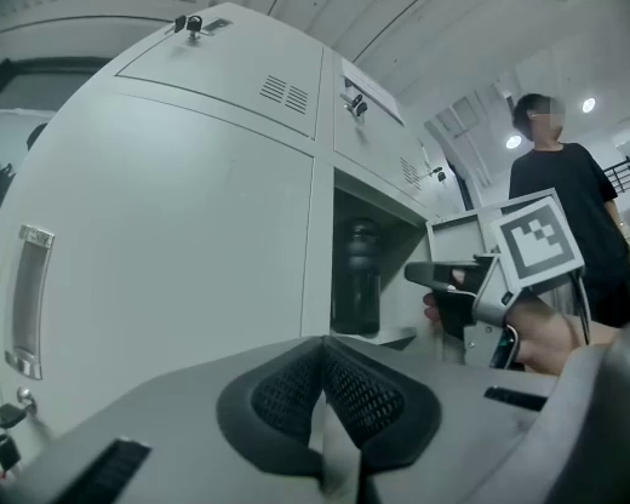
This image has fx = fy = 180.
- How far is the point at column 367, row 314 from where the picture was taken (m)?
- 0.295 m
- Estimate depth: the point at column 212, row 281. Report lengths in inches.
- 4.9 in
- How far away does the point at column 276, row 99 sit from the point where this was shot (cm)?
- 19.7 cm
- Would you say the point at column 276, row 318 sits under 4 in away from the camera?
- nope
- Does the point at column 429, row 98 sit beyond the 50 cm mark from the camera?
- yep
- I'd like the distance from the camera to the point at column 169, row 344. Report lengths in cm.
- 9.9 cm
